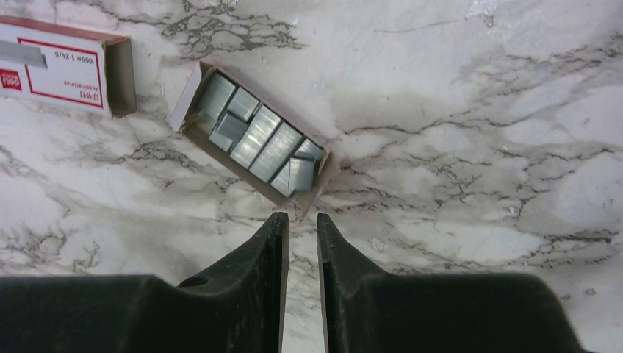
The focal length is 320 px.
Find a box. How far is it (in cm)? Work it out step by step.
Pixel: (65, 64)
Edges: (60, 105), (74, 28)
Apparent size = sqrt((74 - 60)^2 + (105 - 28)^2) = 78 px
Actual size: about 3.9 cm
Distance from the camera = focal length * actual size / apparent size = 320 * 3.9 / 78 = 16.0 cm
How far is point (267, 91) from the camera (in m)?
0.159
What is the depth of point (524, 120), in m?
0.146
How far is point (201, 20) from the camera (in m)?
0.150
